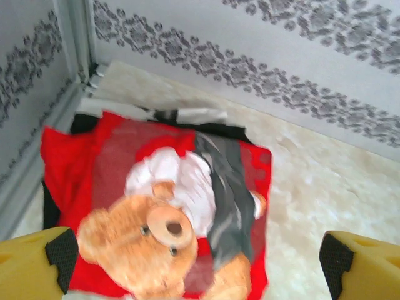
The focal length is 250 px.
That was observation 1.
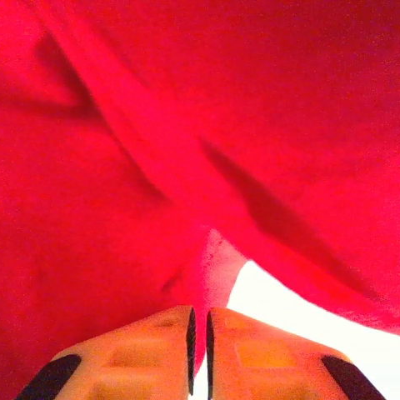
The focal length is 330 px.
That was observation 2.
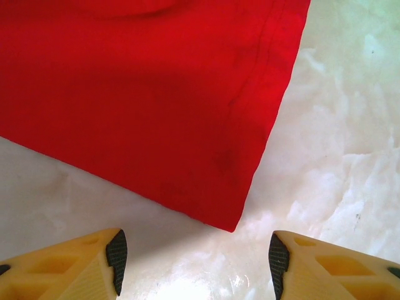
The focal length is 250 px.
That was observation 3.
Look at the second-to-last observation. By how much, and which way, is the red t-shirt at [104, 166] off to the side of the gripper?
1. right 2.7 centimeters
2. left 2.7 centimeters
2
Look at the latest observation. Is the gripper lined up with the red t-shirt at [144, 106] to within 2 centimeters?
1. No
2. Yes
1
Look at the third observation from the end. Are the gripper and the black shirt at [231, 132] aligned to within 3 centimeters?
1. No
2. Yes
1
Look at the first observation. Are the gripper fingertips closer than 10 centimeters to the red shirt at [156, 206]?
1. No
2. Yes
1
